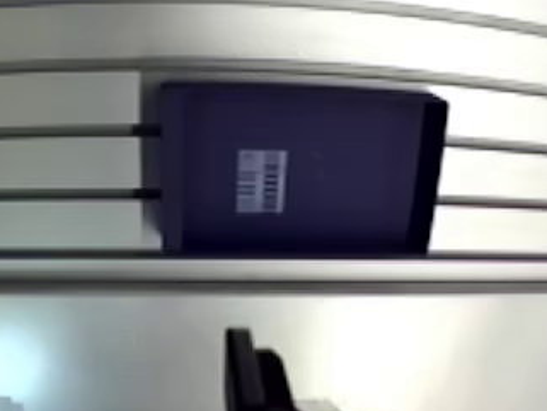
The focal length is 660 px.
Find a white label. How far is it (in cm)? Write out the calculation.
Location: (261, 169)
Edges: (260, 214), (262, 151)
Size in pixels = sqrt((262 - 260)^2 + (214 - 151)^2) = 63 px
Real size: about 4.9 cm
Distance from the camera = focal length * real size / size in pixels = 660 * 4.9 / 63 = 51.3 cm
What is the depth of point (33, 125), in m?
0.471
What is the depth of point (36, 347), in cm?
54.2
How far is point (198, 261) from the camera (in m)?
0.523
